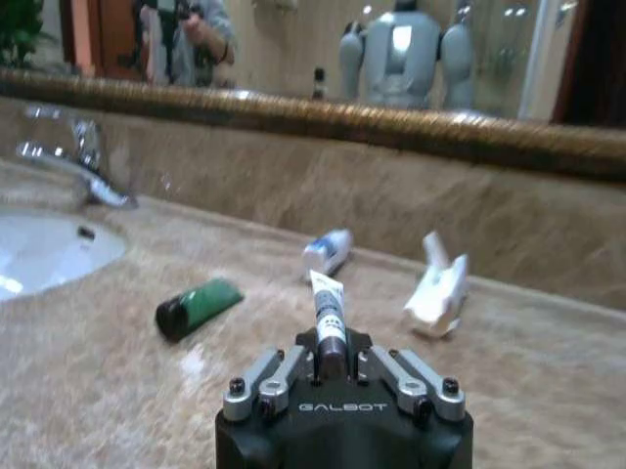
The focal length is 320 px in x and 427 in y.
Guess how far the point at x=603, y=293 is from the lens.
approx. 43.2 cm

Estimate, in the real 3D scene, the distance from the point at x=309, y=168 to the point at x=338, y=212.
approx. 7.6 cm

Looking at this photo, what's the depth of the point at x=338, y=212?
approx. 53.9 cm

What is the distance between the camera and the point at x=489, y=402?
approx. 26.0 cm

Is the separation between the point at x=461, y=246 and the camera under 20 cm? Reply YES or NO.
NO

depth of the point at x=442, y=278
approx. 39.4 cm

